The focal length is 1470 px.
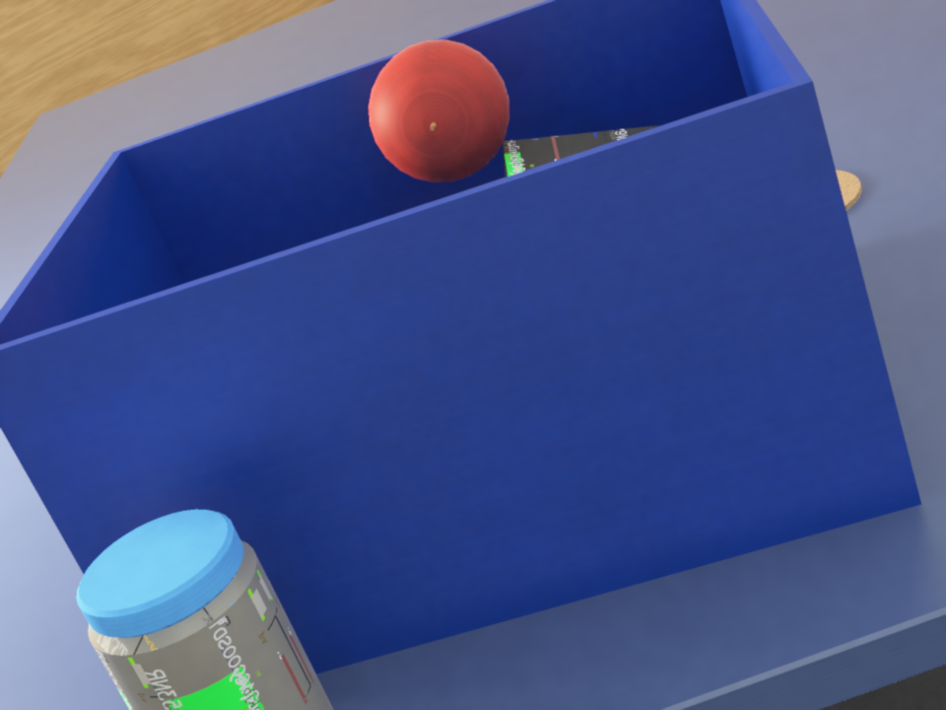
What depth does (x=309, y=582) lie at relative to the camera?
730 mm

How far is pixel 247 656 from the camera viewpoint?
2.066 feet

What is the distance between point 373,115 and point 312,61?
47.51 inches

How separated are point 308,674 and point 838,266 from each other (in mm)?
300

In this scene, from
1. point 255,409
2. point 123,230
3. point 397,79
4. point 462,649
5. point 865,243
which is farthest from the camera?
point 865,243

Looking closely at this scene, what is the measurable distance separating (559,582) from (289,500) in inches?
5.49

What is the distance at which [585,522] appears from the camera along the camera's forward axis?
712mm

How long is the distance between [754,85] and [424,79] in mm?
187

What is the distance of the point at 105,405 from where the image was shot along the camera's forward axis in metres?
0.69

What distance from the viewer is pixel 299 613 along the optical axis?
2.423 ft

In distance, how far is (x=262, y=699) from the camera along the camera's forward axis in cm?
63.7

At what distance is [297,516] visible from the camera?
2.338 ft

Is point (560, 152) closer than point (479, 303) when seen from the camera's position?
No

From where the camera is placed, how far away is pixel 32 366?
0.68 meters

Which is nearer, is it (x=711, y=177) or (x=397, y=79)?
(x=711, y=177)

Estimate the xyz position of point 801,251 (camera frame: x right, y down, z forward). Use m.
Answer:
(0.145, -0.045, 0.648)

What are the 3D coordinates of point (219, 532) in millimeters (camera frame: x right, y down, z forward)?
(-110, 77, 639)

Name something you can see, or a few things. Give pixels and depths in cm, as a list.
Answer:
- jar (194, 621): 61.5 cm
